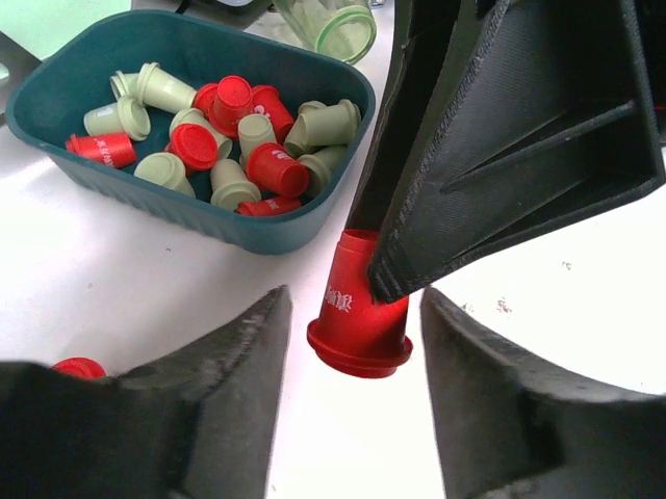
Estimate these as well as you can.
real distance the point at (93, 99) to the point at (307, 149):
7.5 inches
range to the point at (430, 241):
4.2 inches
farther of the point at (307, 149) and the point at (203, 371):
the point at (307, 149)
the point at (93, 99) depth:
13.3 inches
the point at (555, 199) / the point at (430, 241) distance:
1.4 inches
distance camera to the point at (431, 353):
4.8 inches
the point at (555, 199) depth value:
4.3 inches
